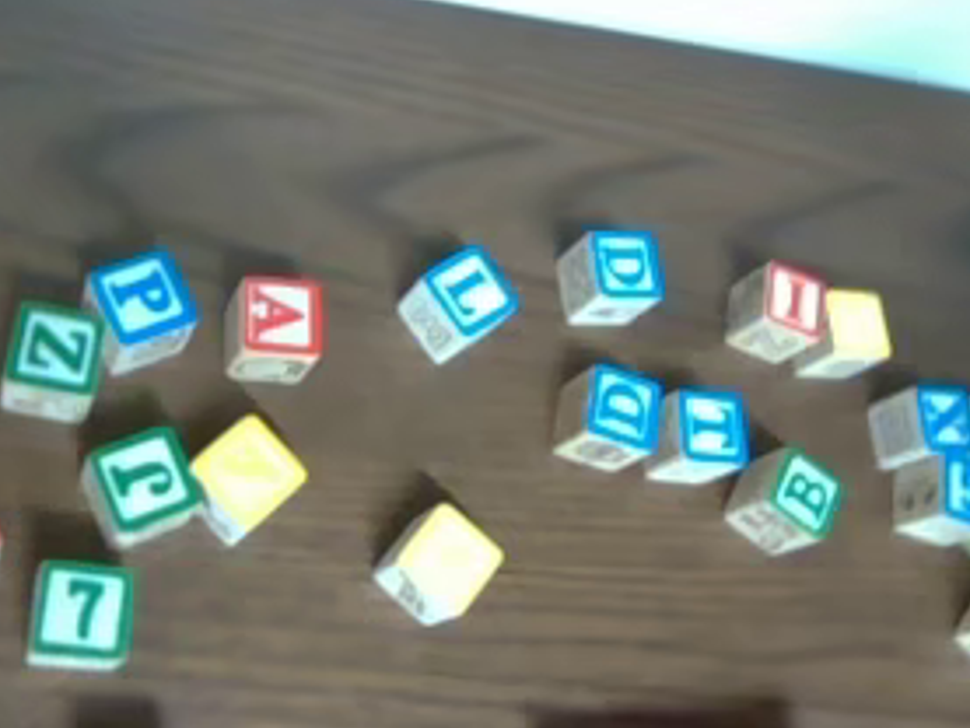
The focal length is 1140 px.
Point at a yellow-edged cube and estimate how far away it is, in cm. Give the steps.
Pixel: (446, 558)
Edges: (402, 607), (475, 526)
Size in pixels = sqrt((475 - 402)**2 + (607 - 526)**2) = 109 px
True size ~ 3.9 cm
Distance = focal length * true size / size in pixels = 1140 * 3.9 / 109 = 40.8 cm
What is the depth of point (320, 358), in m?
0.446
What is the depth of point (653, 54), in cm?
55.3
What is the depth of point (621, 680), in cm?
44.6
